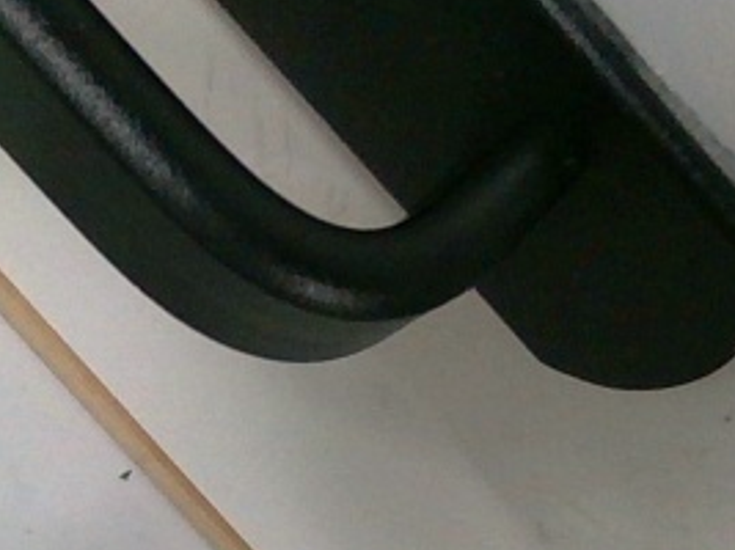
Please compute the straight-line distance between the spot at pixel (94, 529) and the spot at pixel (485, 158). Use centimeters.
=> 16.6 cm
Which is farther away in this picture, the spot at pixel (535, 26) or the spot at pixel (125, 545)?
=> the spot at pixel (125, 545)
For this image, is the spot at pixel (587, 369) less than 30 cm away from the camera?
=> yes
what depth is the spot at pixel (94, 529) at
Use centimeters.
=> 22.7 cm
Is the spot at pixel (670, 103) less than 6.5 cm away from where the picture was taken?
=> no
